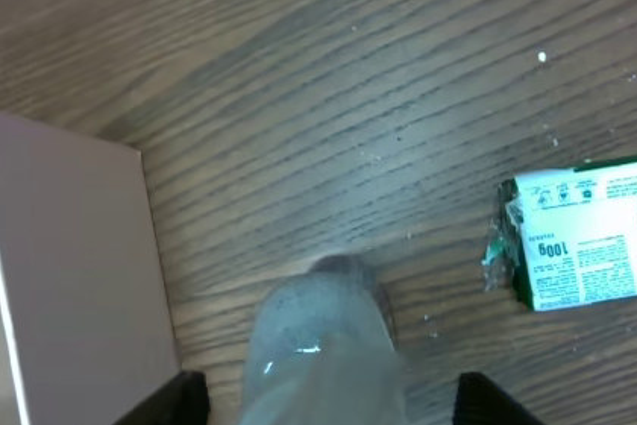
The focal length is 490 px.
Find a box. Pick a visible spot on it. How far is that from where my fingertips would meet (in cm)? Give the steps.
Where the fingertips would meet: at (322, 402), depth ≈ 9.5 cm
Box: at (625, 228), depth ≈ 19.3 cm
Forward = object depth - fingertip depth = 19.3 - 9.5 = 9.8 cm
Right of the fingertips ≈ 11.9 cm
Down from the fingertips ≈ -3.2 cm
Distance = sqrt(forward^2 + right^2 + down^2) = sqrt(9.8^2 + 11.9^2 + (-3.2)^2) = 15.7 cm
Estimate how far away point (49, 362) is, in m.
0.159
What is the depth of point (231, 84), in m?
0.250
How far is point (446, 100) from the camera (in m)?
0.233
